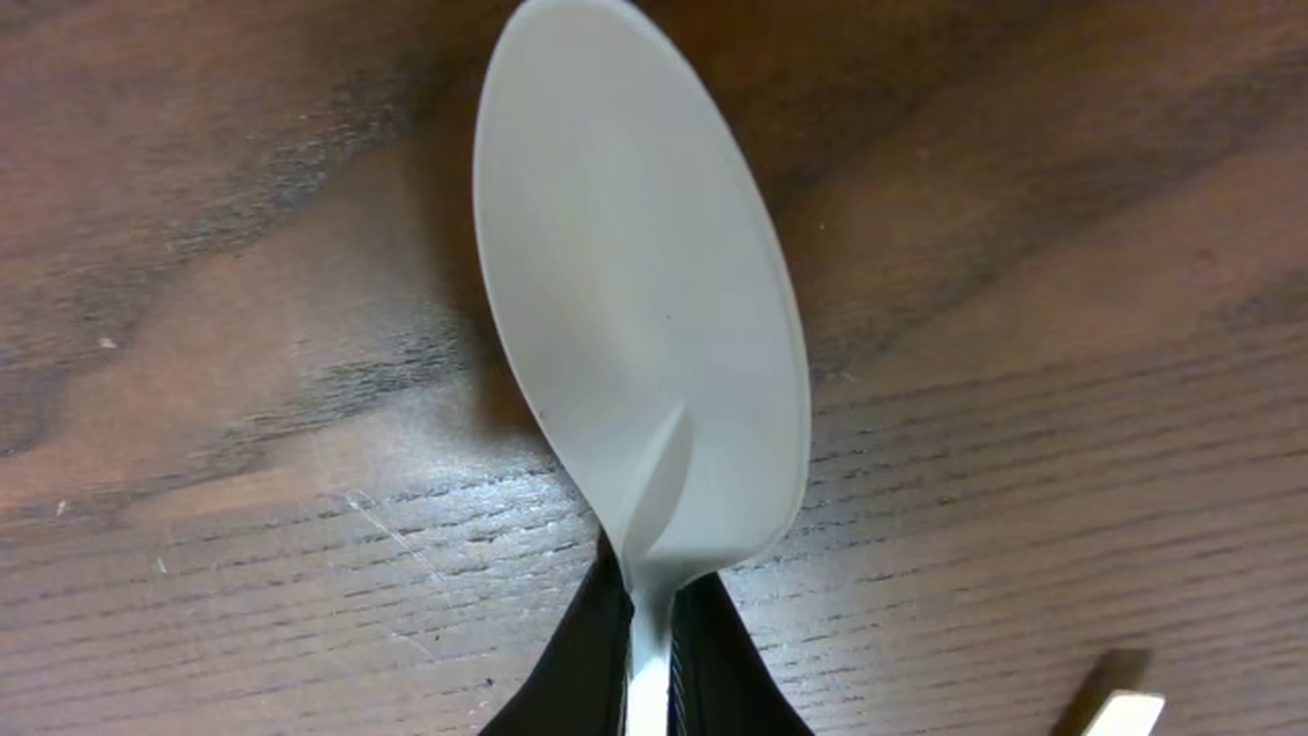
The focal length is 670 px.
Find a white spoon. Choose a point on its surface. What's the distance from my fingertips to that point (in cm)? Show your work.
Where the fingertips would meet: pixel (646, 609), depth ≈ 9.5 cm
White spoon: pixel (634, 266), depth ≈ 7.2 cm
Forward = object depth − fingertip depth = 7.2 − 9.5 = -2.3 cm
Right of the fingertips ≈ -0.1 cm
Down from the fingertips ≈ -4.6 cm
Distance = √(forward² + right² + down²) = √((-2.3)² + (-0.1)² + (-4.6)²) = 5.1 cm
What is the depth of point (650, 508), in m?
0.09
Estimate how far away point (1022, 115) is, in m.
0.07
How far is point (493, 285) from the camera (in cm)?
7.4
